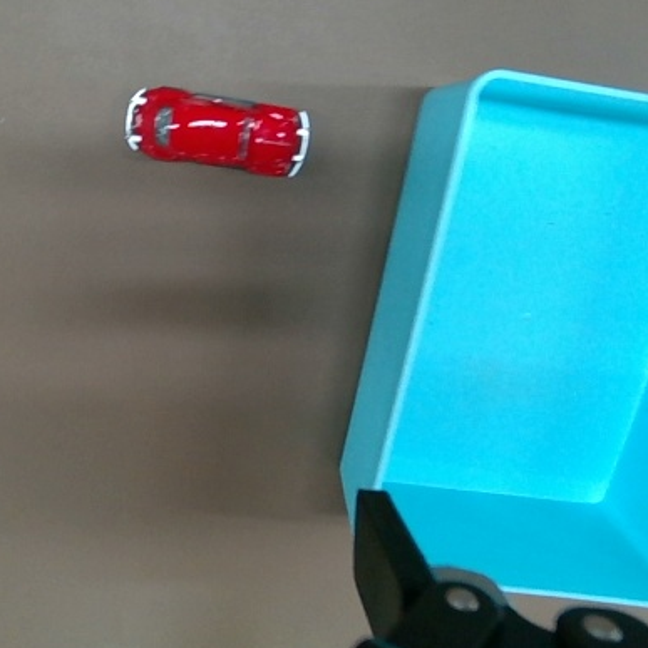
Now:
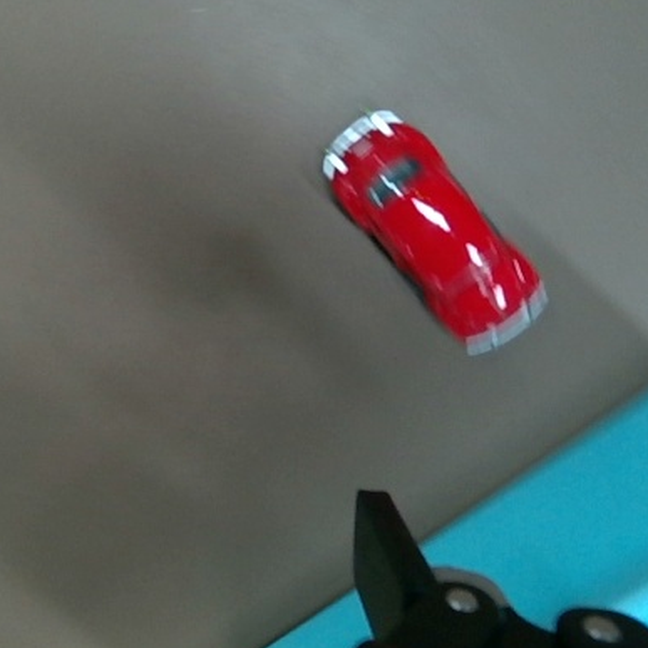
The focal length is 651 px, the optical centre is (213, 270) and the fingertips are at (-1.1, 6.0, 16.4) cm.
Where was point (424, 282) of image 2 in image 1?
[231, 161]
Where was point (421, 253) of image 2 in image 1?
[211, 149]
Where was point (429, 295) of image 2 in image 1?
[239, 166]
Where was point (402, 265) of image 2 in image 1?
[208, 162]
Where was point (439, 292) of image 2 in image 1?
[243, 160]
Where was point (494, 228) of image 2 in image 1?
[247, 103]
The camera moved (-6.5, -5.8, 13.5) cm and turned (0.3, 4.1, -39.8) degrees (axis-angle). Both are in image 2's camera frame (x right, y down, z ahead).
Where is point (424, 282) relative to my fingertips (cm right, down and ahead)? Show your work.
In image 1: (231, 161)
Lens distortion: small
Corrected for the turn = (231, 161) rotated by (-0.3, -4.1, 39.8) degrees = (252, 186)
Disparity in x = 252 − 424 = -172 px
Pixels from centre = 252 − 213 = 39 px
Depth = (focal length × move right − pixels from centre × move ahead) / disparity = (651 × (-6.5) − 39 × 13.5) / (-172) = (-4231.5 − 526.5) / (-172) = -4758 / (-172) = 27.7 cm
Right of the camera = (x − centre x) × depth / focal length = (424 − 213) × 27.7 / 651 = 9.0 cm
Down from the camera = (y − centre y) × depth / focal length = (282 − 270) × 27.7 / 651 = 0.5 cm
From the fingertips = (right, down, depth) − fingertips = (9.0, 0.5, 27.7) − (-1.1, 6.0, 16.4) = (10.1, -5.5, 11.3) cm
Would closing now pinch that exact spot? no
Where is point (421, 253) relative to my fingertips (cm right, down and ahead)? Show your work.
In image 1: (211, 149)
Lens distortion: small
Corrected for the turn = (211, 149) rotated by (-0.3, -4.1, 39.8) degrees = (245, 164)
Disparity in x = 245 − 421 = -176 px
Pixels from centre = 245 − 213 = 32 px
Depth = (focal length × move right − pixels from centre × move ahead) / disparity = (651 × (-6.5) − 32 × 13.5) / (-176) = (-4231.5 − 432) / (-176) = -4663.5 / (-176) = 26.5 cm
Right of the camera = (x − centre x) × depth / focal length = (421 − 213) × 26.5 / 651 = 8.5 cm
Down from the camera = (y − centre y) × depth / focal length = (253 − 270) × 26.5 / 651 = -0.7 cm
From the fingertips = (right, down, depth) − fingertips = (8.5, -0.7, 26.5) − (-1.1, 6.0, 16.4) = (9.6, -6.7, 10.1) cm
Would closing now pinch that exact spot? no
